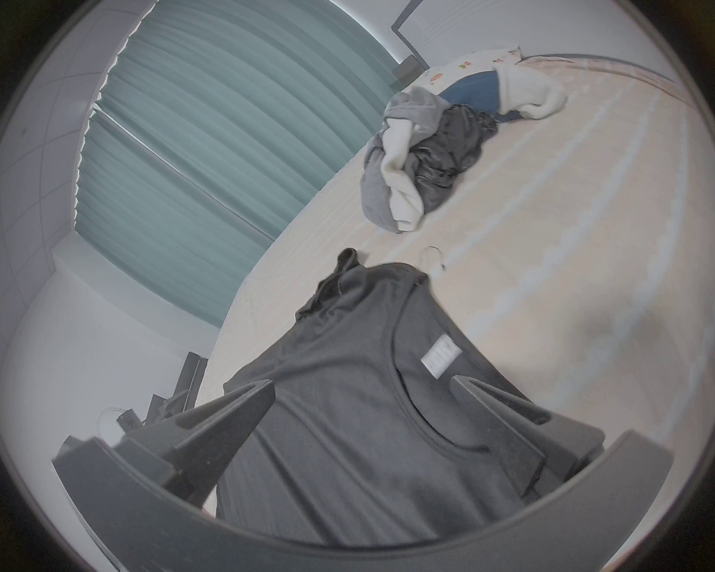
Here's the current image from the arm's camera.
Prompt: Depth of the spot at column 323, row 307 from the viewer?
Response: 0.315 metres

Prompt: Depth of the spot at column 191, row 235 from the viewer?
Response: 1.395 metres

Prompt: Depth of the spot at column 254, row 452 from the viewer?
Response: 0.238 metres

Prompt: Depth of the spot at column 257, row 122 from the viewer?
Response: 0.997 metres

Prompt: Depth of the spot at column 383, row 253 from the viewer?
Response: 0.289 metres

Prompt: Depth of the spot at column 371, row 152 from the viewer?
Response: 0.299 metres

